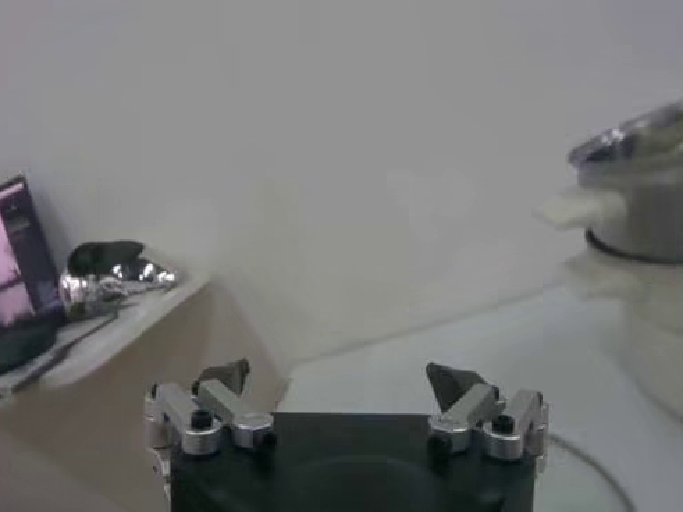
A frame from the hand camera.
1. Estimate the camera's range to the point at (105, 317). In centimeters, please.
64.0 cm
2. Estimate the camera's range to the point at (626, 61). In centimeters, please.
64.4 cm
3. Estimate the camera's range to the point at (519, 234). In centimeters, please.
70.7 cm
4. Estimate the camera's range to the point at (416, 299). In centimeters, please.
74.2 cm
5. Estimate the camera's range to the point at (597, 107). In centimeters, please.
66.1 cm
